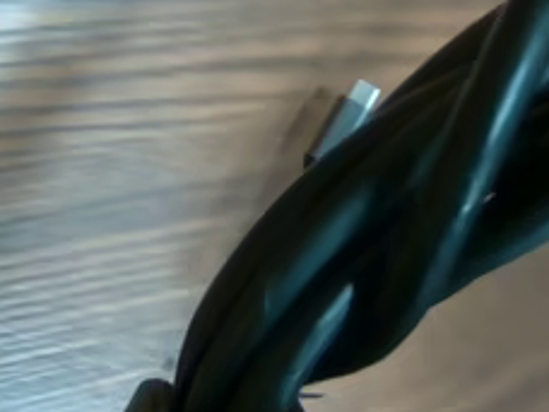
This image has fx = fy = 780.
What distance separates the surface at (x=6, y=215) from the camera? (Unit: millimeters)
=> about 210 millimetres
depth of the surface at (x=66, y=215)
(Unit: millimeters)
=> about 217 millimetres
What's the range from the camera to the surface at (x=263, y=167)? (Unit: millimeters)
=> about 240 millimetres
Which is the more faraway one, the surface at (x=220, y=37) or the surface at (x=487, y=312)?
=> the surface at (x=487, y=312)
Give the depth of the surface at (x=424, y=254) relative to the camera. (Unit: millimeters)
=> about 78 millimetres
